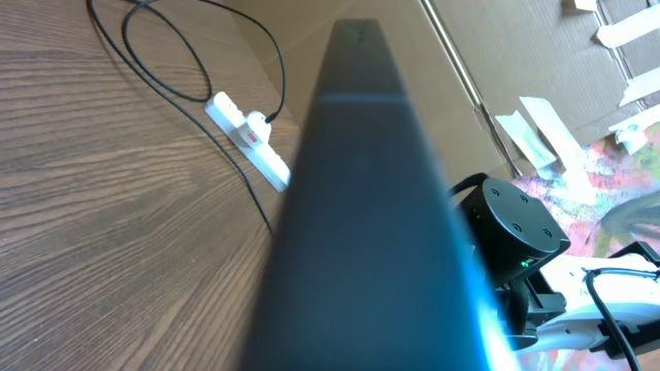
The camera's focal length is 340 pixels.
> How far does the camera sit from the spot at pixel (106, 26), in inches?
16.9
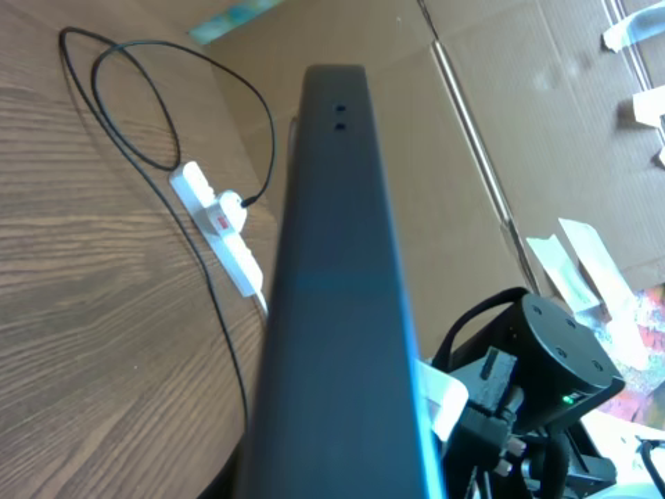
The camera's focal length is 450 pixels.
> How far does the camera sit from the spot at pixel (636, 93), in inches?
33.3
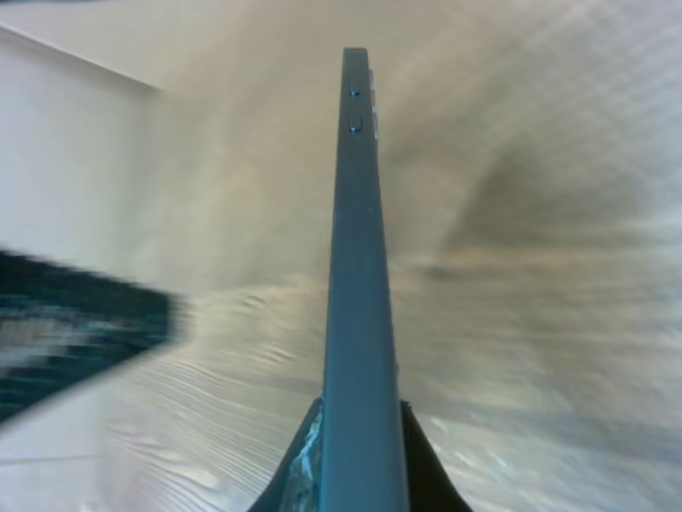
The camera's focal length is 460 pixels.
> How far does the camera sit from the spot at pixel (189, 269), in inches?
21.1
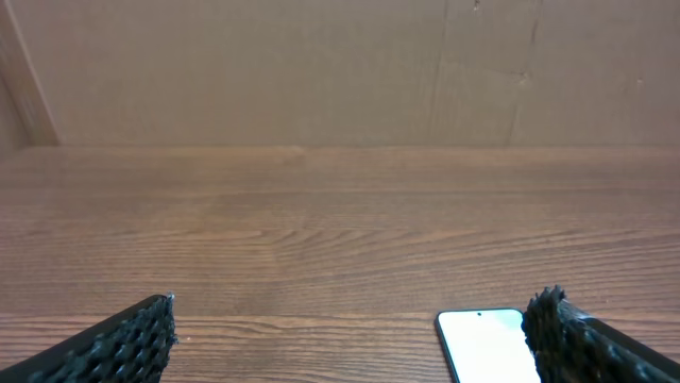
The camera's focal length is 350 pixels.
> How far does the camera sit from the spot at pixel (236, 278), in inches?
13.5
